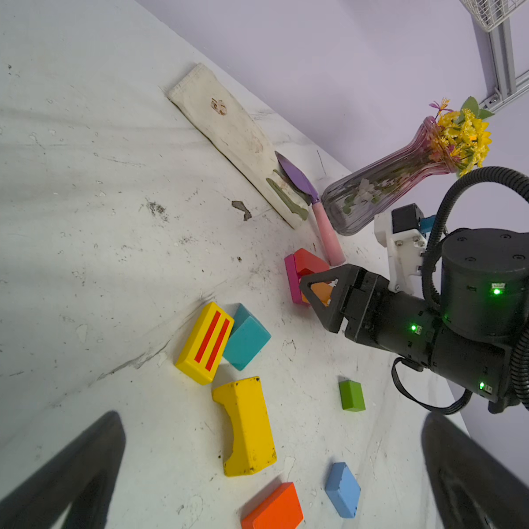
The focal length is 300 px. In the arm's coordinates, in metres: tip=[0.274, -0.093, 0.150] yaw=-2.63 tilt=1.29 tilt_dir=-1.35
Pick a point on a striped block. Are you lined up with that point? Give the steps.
Striped block: at (199, 359)
Spot straight below the gripper: (101, 478)
Error right in the picture ≈ 0.041 m
Error up in the picture ≈ 0.073 m
Picture right, in the arm's axes = (cos(yaw), sin(yaw)) = (cos(-2.63), sin(-2.63)) = (-0.872, -0.490)
Picture up, in the arm's axes = (-sin(yaw), cos(yaw)) = (0.490, -0.872)
Move = error right × picture right + error up × picture up = 0.041 × (-0.872, -0.490) + 0.073 × (0.490, -0.872) = (0.000, -0.084) m
Goal = tip + move = (0.274, -0.093) + (0.000, -0.084) = (0.274, -0.177) m
Length of the move = √(0.000² + (-0.084)²) = 0.084 m
Lined up (within 0.02 m)? 0.084 ≥ 0.02, so no
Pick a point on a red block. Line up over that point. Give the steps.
Red block: at (279, 513)
Spot straight below the gripper: (101, 478)
Error right in the picture ≈ 0.131 m
Error up in the picture ≈ -0.013 m
Picture right, in the arm's axes = (cos(yaw), sin(yaw)) = (cos(-2.63), sin(-2.63)) = (-0.872, -0.490)
Picture up, in the arm's axes = (-sin(yaw), cos(yaw)) = (0.490, -0.872)
Move = error right × picture right + error up × picture up = 0.131 × (-0.872, -0.490) + (-0.013) × (0.490, -0.872) = (-0.121, -0.053) m
Goal = tip + move = (0.274, -0.093) + (-0.121, -0.053) = (0.153, -0.146) m
Length of the move = √((-0.121)² + (-0.053)²) = 0.132 m
Lined up to begin with (within 0.02 m)? 0.132 ≥ 0.02, so no
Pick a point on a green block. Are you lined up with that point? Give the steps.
Green block: at (349, 388)
Spot straight below the gripper: (101, 478)
Error right in the picture ≈ 0.253 m
Error up in the picture ≈ 0.100 m
Picture right, in the arm's axes = (cos(yaw), sin(yaw)) = (cos(-2.63), sin(-2.63)) = (-0.872, -0.490)
Picture up, in the arm's axes = (-sin(yaw), cos(yaw)) = (0.490, -0.872)
Move = error right × picture right + error up × picture up = 0.253 × (-0.872, -0.490) + 0.100 × (0.490, -0.872) = (-0.172, -0.211) m
Goal = tip + move = (0.274, -0.093) + (-0.172, -0.211) = (0.102, -0.304) m
Length of the move = √((-0.172)² + (-0.211)²) = 0.272 m
Lined up (within 0.02 m)? 0.272 ≥ 0.02, so no
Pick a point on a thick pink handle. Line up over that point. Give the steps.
Thick pink handle: at (325, 230)
Spot straight below the gripper: (101, 478)
Error right in the picture ≈ 0.228 m
Error up in the picture ≈ 0.327 m
Picture right, in the arm's axes = (cos(yaw), sin(yaw)) = (cos(-2.63), sin(-2.63)) = (-0.872, -0.490)
Picture up, in the arm's axes = (-sin(yaw), cos(yaw)) = (0.490, -0.872)
Move = error right × picture right + error up × picture up = 0.228 × (-0.872, -0.490) + 0.327 × (0.490, -0.872) = (-0.039, -0.397) m
Goal = tip + move = (0.274, -0.093) + (-0.039, -0.397) = (0.235, -0.490) m
Length of the move = √((-0.039)² + (-0.397)²) = 0.399 m
Lined up to begin with (within 0.02 m)? 0.399 ≥ 0.02, so no
